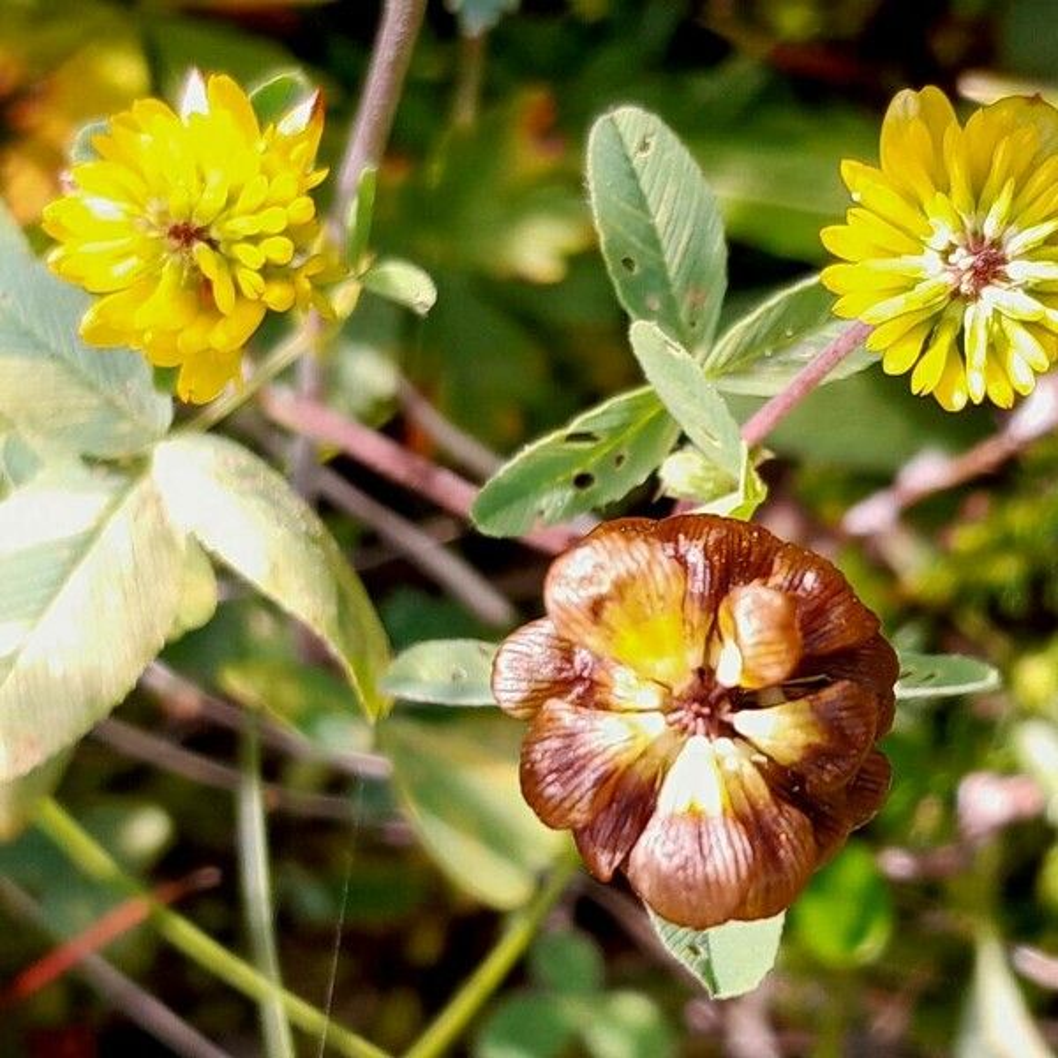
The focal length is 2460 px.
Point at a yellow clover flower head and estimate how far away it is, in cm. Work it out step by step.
Pixel: (193, 228)
Opposite edges: (136, 348), (249, 101)
Size in pixels = sqrt((249 - 136)**2 + (348 - 101)**2) = 272 px
True size ~ 1.1 cm
Depth = focal length * true size / size in pixels = 2460 * 1.1 / 272 = 9.9 cm
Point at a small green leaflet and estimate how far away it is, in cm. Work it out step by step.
Pixel: (656, 224)
Opposite edges: (618, 110), (699, 350)
Size in pixels = sqrt((699 - 618)**2 + (350 - 110)**2) = 253 px
True size ~ 1.1 cm
Depth = focal length * true size / size in pixels = 2460 * 1.1 / 253 = 10.7 cm
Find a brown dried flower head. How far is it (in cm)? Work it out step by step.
Pixel: (700, 713)
Opposite edges: (609, 522), (792, 900)
Size in pixels = sqrt((792 - 609)**2 + (900 - 522)**2) = 420 px
True size ~ 1.5 cm
Depth = focal length * true size / size in pixels = 2460 * 1.5 / 420 = 8.8 cm
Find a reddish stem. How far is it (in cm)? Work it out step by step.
Pixel: (392, 461)
Opposite edges: (261, 397), (565, 549)
Size in pixels = sqrt((565 - 261)**2 + (549 - 397)**2) = 340 px
True size ~ 1.6 cm
Depth = focal length * true size / size in pixels = 2460 * 1.6 / 340 = 11.6 cm
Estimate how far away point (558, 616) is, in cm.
8.9
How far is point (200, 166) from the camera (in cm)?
9.7
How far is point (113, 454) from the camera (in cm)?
10.5
